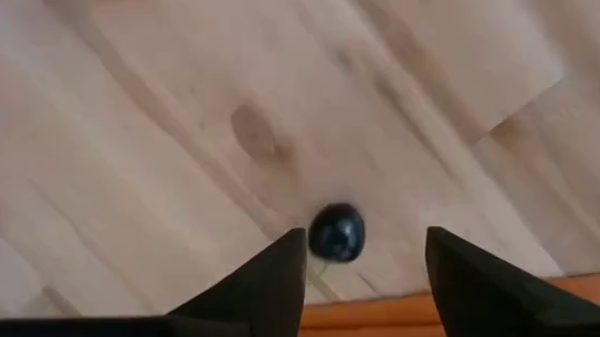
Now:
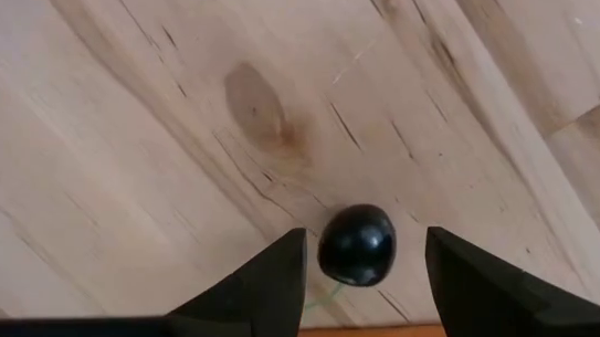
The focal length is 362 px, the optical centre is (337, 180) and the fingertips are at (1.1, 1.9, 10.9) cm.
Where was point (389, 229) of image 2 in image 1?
[359, 220]
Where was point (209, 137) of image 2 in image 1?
[222, 160]
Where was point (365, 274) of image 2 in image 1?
[343, 258]
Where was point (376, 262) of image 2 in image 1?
[351, 247]
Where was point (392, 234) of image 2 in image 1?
[362, 224]
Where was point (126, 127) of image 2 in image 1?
[161, 156]
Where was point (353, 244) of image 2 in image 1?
[332, 234]
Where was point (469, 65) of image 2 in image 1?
[409, 99]
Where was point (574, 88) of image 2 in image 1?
[485, 110]
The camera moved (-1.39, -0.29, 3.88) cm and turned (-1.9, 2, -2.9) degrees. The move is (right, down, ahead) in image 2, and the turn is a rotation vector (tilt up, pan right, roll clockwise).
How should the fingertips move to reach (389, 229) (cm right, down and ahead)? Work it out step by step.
In image 1: (359, 220)
Lens distortion: small
Without the rotation = (359, 220) rotated by (1.9, -2, 2.9) degrees = (345, 209)
Parallax in x = 345 - 389 = -44 px
Pixels from centre = 345 - 337 = 8 px
Depth = (focal length * move right - pixels from centre * move ahead) / parallax = (362 * (-1.39) - 8 * 3.88) / (-44) = (-503.18 - 31.04) / (-44) = -534.22 / (-44) = 12.1 cm
Right of the camera = (x - centre x) * depth / focal length = (389 - 337) * 12.1 / 362 = 1.7 cm
Down from the camera = (y - centre y) * depth / focal length = (229 - 180) * 12.1 / 362 = 1.6 cm
From the fingertips = (right, down, depth) - fingertips = (1.7, 1.6, 12.1) - (1.1, 1.9, 10.9) = (0.6, -0.3, 1.2) cm
Would the fingertips close on that exact spot? maybe
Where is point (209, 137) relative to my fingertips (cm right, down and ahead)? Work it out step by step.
In image 1: (222, 160)
Lens distortion: small
Without the rotation = (222, 160) rotated by (1.9, -2, 2.9) degrees = (209, 141)
Parallax in y = 141 - 137 = 4 px, too small to triangulate
Depth by eye: about 12.1 cm
Right of the camera = (x - centre x) * depth / focal length = (209 - 337) * 12.1 / 362 = -4.3 cm
Down from the camera = (y - centre y) * depth / focal length = (137 - 180) * 12.1 / 362 = -1.4 cm
From the fingertips = (right, down, depth) - fingertips = (-4.3, -1.4, 12.1) - (1.1, 1.9, 10.9) = (-5.4, -3.3, 1.2) cm
Would the fingertips close on that exact spot? no
